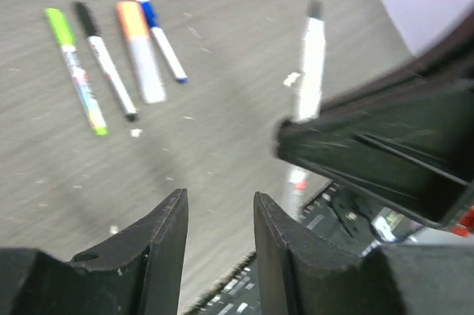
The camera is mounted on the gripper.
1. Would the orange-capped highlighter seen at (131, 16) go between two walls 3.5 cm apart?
Yes.
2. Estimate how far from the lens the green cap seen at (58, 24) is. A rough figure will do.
33 cm.
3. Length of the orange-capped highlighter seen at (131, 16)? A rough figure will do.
12 cm.
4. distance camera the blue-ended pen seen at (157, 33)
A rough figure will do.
37 cm.
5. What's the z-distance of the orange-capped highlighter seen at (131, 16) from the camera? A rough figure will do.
35 cm.
